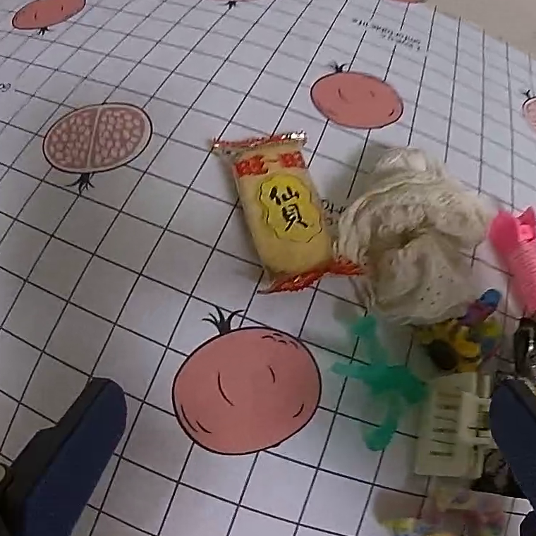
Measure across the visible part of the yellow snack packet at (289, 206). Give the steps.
Real span ≈ 3.8 cm
Edges: (246, 223), (317, 196)
Span in the image = √((317 - 246)² + (223 - 196)²) = 76 px
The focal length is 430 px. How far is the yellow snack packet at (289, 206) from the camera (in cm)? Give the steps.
Depth = focal length × real span / span in the image = 430 × 3.8 / 76 = 21.5 cm
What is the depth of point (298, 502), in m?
0.172
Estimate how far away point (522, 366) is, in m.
0.199
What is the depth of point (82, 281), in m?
0.195
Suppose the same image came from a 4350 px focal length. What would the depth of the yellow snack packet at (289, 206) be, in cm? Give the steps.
Depth = focal length × real span / span in the image = 4350 × 3.8 / 76 = 217.5 cm
